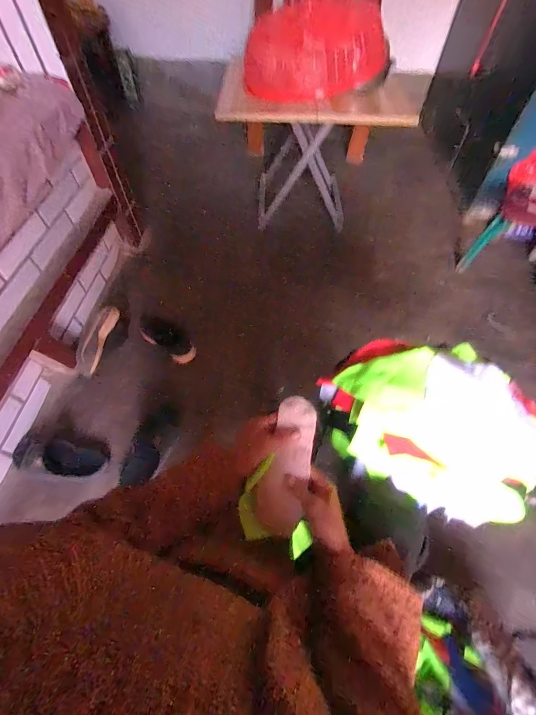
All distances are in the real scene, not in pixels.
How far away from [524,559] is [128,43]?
2380 mm

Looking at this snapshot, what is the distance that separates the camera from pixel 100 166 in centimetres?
113.3

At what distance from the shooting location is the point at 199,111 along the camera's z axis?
5.368 ft

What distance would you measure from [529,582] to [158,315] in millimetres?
1361

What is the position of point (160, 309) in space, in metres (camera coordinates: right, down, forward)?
(-0.420, -0.189, 1.235)

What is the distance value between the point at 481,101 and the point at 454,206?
18.82 inches

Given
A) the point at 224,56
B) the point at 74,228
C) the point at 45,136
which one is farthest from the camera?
the point at 224,56

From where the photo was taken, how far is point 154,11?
55.48 inches

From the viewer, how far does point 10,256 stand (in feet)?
2.827

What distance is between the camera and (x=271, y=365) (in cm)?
152.9

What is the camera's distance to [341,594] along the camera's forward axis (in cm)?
38.7

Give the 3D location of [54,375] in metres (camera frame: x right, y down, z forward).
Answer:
(-0.692, 0.059, 1.024)

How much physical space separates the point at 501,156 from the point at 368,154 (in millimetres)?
683

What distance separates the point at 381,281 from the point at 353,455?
1187 millimetres

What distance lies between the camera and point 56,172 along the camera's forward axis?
0.970 metres

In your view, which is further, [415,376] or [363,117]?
[363,117]

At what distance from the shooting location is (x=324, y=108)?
1111mm

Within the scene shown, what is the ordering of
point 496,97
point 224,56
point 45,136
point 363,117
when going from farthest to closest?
1. point 224,56
2. point 496,97
3. point 363,117
4. point 45,136

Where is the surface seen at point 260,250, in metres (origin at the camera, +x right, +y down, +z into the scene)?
(-0.036, -0.513, 1.516)

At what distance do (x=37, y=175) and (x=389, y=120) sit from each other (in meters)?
1.246

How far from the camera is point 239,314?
57.38 inches

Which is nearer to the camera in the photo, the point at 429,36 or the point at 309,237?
the point at 309,237
